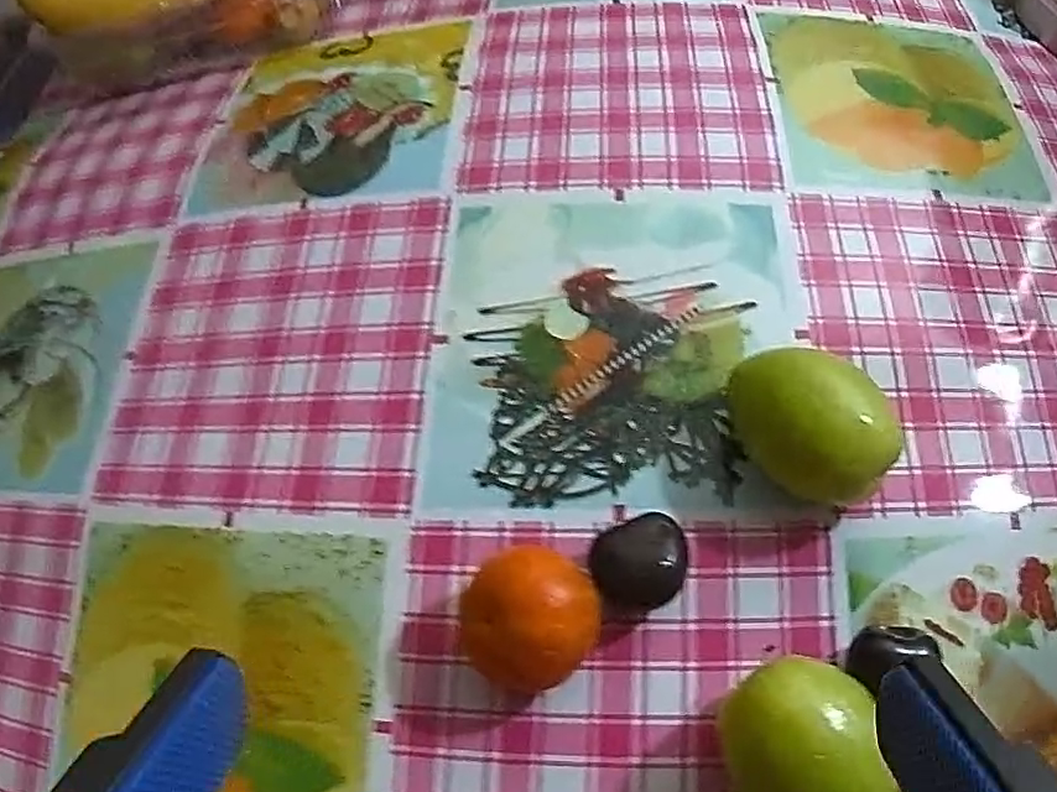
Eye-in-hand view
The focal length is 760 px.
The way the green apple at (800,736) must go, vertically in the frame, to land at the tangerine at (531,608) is up.
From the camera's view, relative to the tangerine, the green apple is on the right.
